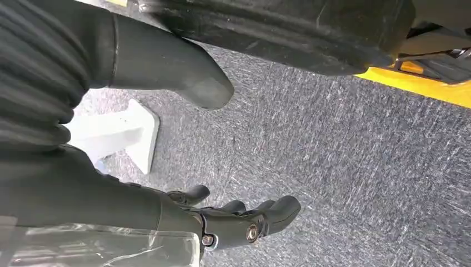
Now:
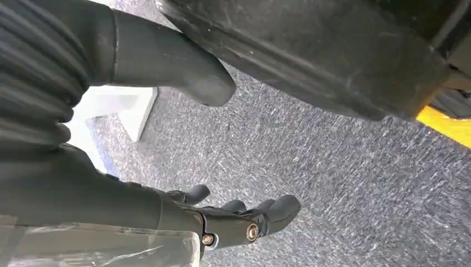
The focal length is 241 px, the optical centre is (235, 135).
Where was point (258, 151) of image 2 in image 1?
[267, 157]
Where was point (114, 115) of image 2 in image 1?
[122, 153]
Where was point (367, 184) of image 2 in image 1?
[383, 167]
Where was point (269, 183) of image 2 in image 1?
[285, 186]
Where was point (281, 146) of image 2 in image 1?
[289, 147]
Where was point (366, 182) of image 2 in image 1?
[381, 165]
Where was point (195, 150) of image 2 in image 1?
[206, 169]
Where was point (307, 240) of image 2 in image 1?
[335, 237]
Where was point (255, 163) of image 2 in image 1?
[267, 170]
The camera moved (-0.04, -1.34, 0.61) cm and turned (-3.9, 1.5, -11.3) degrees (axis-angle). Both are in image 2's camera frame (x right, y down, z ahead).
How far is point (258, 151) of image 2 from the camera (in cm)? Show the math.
In image 1: (267, 157)
Lens distortion: small
Corrected for the turn = (267, 157) rotated by (3.9, -1.5, 11.3) degrees = (257, 146)
Shift in y = 146 - 151 = -5 px, too small to triangulate
Estimated depth ~ 66.5 cm
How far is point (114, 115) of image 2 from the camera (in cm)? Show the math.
In image 1: (122, 153)
Lens distortion: small
Corrected for the turn = (122, 153) rotated by (3.9, -1.5, 11.3) degrees = (114, 113)
Shift in y = 113 - 115 = -2 px, too small to triangulate
Estimated depth ~ 112.6 cm
